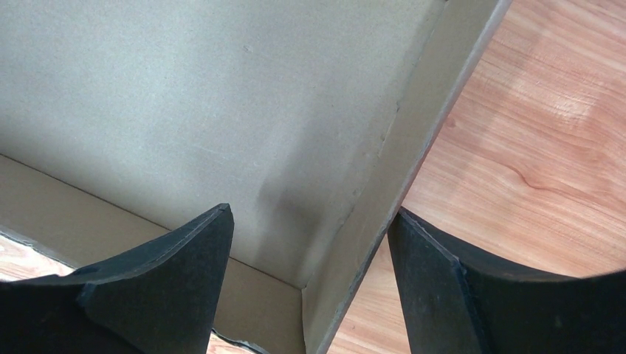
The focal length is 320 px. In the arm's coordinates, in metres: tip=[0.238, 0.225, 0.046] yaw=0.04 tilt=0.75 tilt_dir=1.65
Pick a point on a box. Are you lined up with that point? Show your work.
Box: pixel (266, 106)
Spot straight below the gripper: (302, 198)
Offset right in the image ≈ -0.019 m
Offset up in the image ≈ 0.053 m
Image right, in the arm's axes = (cos(yaw), sin(yaw)) = (cos(0.04), sin(0.04)) = (0.999, 0.040)
Image up, in the arm's axes = (-sin(yaw), cos(yaw)) = (-0.040, 0.999)
Move = offset right · image right + offset up · image up = -0.019 · (0.999, 0.040) + 0.053 · (-0.040, 0.999) = (-0.021, 0.052) m
Target = tip + move = (0.238, 0.225) + (-0.021, 0.052) = (0.217, 0.277) m
Length of the move = √((-0.021)² + 0.052²) = 0.056 m
Lined up (within 0.02 m)? 0.056 ≥ 0.02, so no
